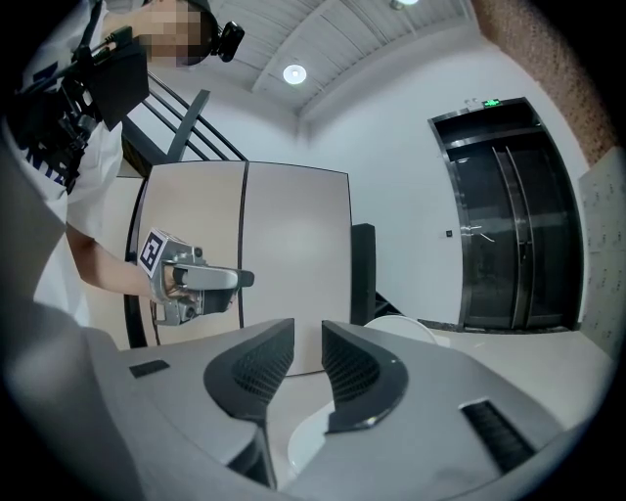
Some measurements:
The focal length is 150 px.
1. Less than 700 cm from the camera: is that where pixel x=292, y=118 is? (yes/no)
yes
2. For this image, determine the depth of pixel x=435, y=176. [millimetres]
Around 1645 mm.
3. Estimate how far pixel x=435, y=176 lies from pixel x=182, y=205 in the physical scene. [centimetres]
That's roughly 301 cm.
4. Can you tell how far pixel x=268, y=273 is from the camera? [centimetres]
Close to 104 cm.
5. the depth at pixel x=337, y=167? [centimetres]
Maybe 310 cm.
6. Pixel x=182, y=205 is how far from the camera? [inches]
35 in from the camera.
